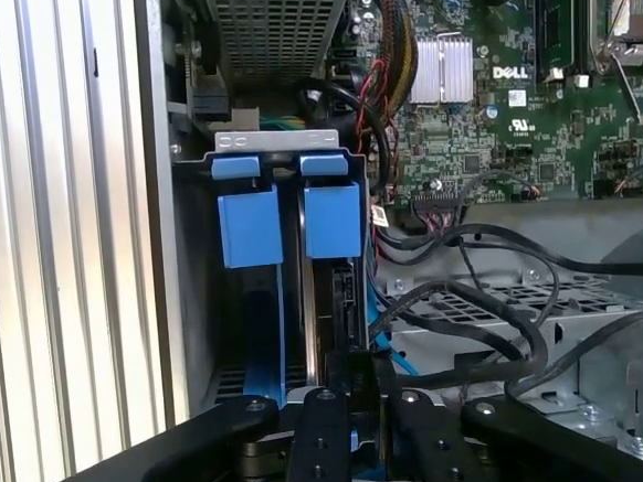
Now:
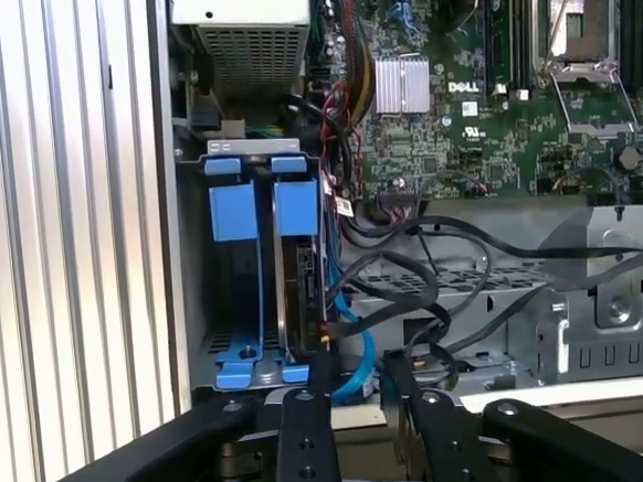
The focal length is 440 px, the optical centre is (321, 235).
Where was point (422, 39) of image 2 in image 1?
[462, 16]
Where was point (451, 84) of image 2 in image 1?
[496, 69]
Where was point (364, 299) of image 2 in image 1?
[406, 330]
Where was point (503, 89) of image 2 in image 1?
[559, 75]
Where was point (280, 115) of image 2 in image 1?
[299, 104]
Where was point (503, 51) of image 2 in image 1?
[559, 29]
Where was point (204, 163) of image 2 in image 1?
[211, 163]
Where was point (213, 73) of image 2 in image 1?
[220, 47]
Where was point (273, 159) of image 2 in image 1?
[303, 157]
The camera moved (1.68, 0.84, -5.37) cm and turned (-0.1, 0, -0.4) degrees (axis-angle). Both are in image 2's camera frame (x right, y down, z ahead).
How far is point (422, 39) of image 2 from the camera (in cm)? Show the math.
In image 1: (462, 16)
Lens distortion: small
Without the rotation = (462, 16) rotated by (0.1, 0, 0.4) degrees = (464, 16)
Shift in x = 464 - 422 = 42 px
Pixels from centre = 464 - 321 = 143 px
Depth = (focal length * move right - pixels from centre * move ahead) / shift = (440 * 1.68 - 143 * (-5.37)) / 42 = (739.2 - (-767.91)) / 42 = 1507.11 / 42 = 35.9 cm
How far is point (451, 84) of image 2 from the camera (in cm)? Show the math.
In image 1: (496, 69)
Lens distortion: small
Without the rotation = (496, 69) rotated by (0.1, 0, 0.4) degrees = (497, 69)
Shift in x = 497 - 451 = 46 px
Pixels from centre = 497 - 321 = 176 px
Depth = (focal length * move right - pixels from centre * move ahead) / shift = (440 * 1.68 - 176 * (-5.37)) / 46 = (739.2 - (-945.12)) / 46 = 1684.32 / 46 = 36.6 cm
